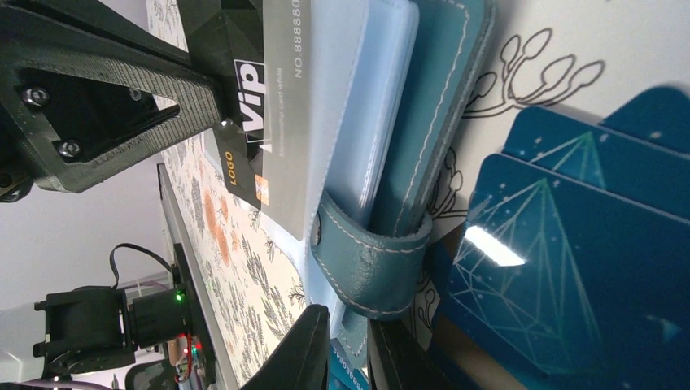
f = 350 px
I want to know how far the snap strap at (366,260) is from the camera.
Approximately 2.9 in.

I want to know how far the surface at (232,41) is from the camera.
Approximately 4.3 in.

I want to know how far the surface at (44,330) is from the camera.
Approximately 13.8 in.

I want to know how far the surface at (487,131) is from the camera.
Approximately 2.5 in.

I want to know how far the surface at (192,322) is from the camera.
Approximately 16.4 in.

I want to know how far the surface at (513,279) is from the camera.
Approximately 2.4 in.

